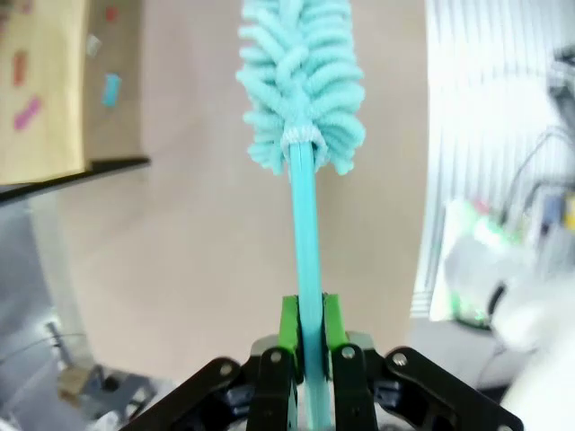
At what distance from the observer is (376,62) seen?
1.284 feet

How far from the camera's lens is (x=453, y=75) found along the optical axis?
1.690 feet

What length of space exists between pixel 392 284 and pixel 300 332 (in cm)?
37.9

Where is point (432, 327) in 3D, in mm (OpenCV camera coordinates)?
(619, 468, 1303)

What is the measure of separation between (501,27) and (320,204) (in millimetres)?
532

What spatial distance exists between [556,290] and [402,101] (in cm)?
32.6

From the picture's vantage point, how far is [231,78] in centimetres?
40.6

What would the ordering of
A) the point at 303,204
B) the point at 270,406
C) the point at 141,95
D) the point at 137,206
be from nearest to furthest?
the point at 270,406, the point at 303,204, the point at 141,95, the point at 137,206

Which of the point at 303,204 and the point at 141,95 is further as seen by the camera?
the point at 141,95

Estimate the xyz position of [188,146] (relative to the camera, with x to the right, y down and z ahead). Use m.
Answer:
(-0.146, -0.105, 0.433)

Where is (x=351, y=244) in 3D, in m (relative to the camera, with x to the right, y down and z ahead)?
(0.084, 0.033, 0.459)

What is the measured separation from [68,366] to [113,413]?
83.7 centimetres

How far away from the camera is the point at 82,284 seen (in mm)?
504

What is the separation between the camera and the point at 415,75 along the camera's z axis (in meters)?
0.39

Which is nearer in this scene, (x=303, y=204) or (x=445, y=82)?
(x=303, y=204)

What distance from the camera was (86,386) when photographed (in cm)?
132.9

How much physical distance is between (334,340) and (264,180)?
0.35m

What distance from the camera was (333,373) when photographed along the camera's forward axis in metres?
0.10

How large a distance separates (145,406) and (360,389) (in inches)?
80.15

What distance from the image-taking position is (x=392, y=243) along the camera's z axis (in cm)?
45.6

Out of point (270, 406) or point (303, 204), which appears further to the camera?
point (303, 204)

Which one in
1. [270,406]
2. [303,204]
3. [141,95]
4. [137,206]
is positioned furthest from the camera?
[137,206]

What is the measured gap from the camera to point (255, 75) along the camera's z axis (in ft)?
0.41
